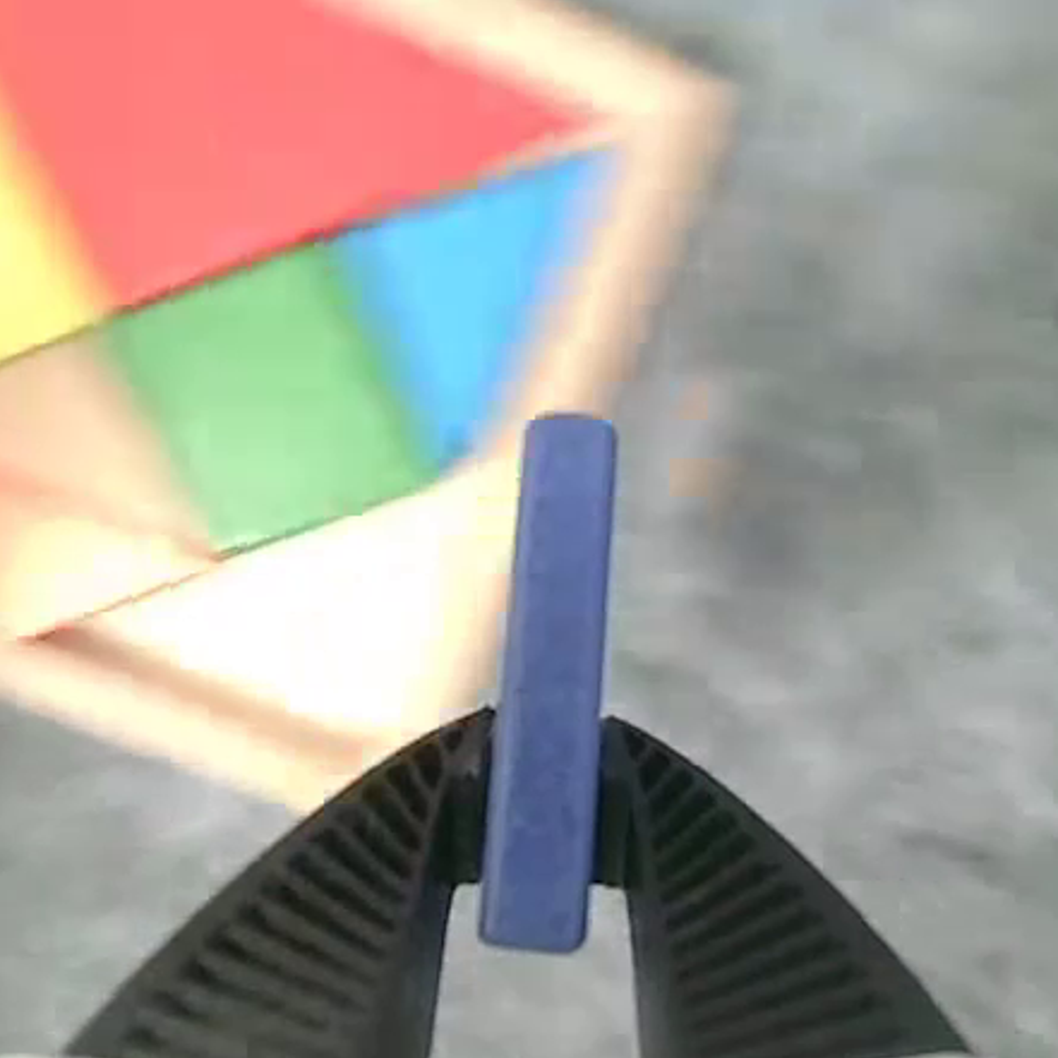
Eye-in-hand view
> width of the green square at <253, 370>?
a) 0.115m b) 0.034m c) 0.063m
b
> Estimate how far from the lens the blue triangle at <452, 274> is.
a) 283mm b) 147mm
b
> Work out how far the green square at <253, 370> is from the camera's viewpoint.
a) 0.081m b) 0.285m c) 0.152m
c
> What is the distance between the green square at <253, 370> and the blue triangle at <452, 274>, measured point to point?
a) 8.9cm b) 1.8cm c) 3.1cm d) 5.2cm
c
